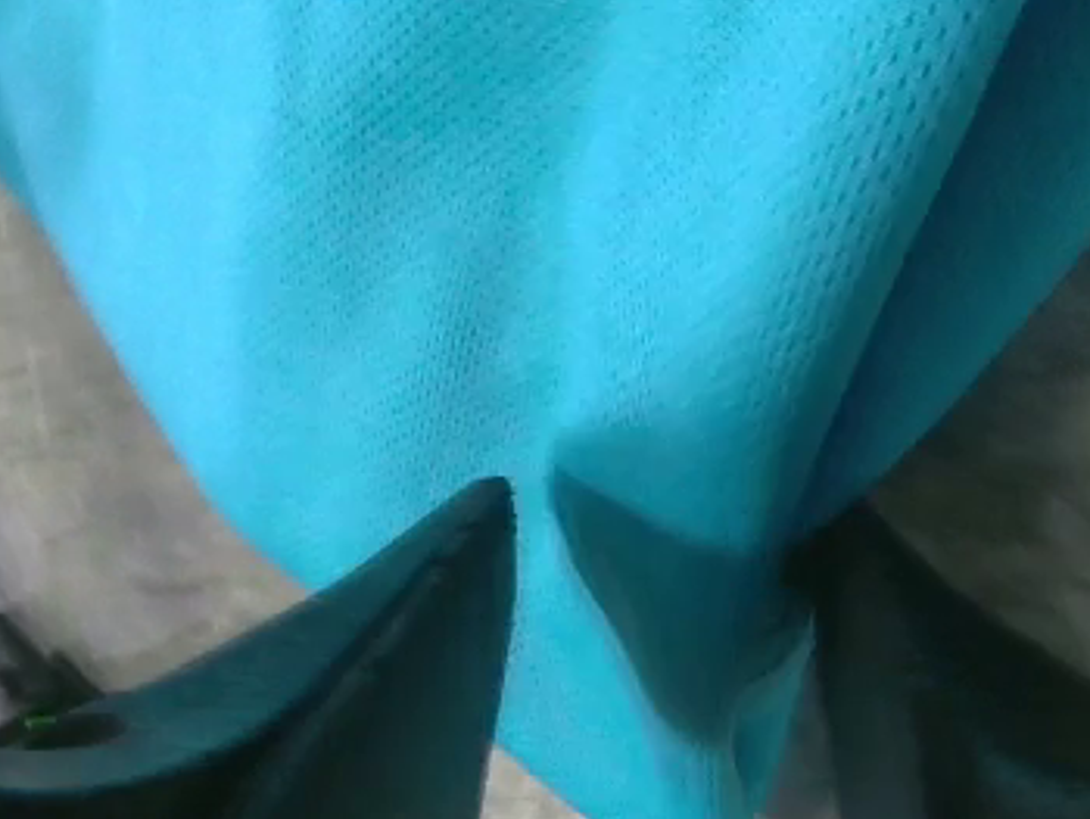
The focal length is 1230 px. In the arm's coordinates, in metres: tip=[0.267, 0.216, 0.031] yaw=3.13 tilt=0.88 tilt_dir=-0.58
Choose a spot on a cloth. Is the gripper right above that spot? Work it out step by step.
Cloth: at (571, 54)
Going straight down, the gripper lands at: (659, 509)
Error right in the image ~ -0.004 m
Error up in the image ~ 0.055 m
Image right, in the arm's axes = (cos(yaw), sin(yaw)) = (cos(3.13), sin(3.13)) = (-1.000, 0.012)
Image up, in the arm's axes = (-sin(yaw), cos(yaw)) = (-0.012, -1.000)
Move = error right * image right + error up * image up = -0.004 * (-1.000, 0.012) + 0.055 * (-0.012, -1.000) = (0.003, -0.055) m
Target = tip + move = (0.267, 0.216) + (0.003, -0.055) = (0.270, 0.161) m
Length of the move = sqrt(0.003**2 + (-0.055)**2) = 0.055 m
Lined up (within 0.02 m)? 0.055 >= 0.02, so no
